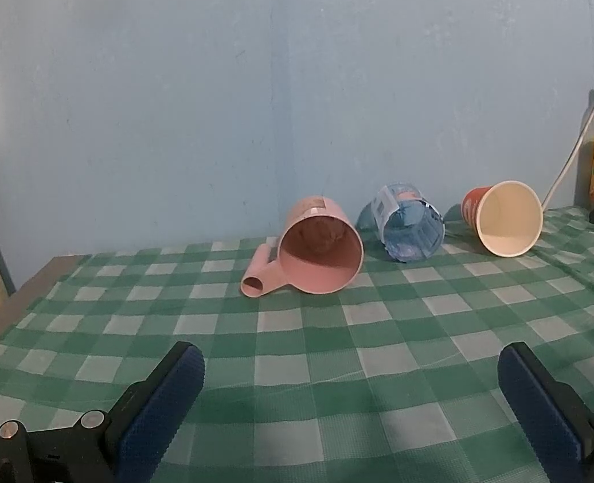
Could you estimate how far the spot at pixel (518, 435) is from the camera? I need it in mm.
141

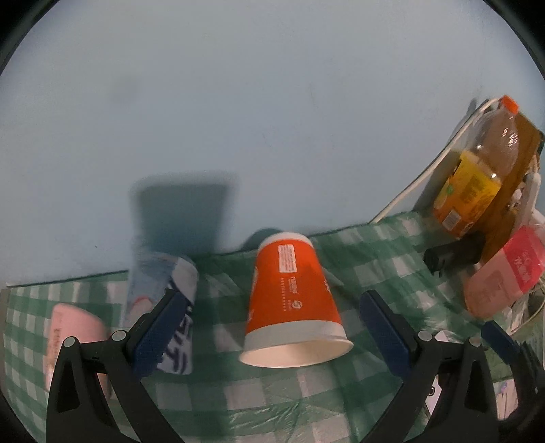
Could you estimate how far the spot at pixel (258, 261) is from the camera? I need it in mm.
188

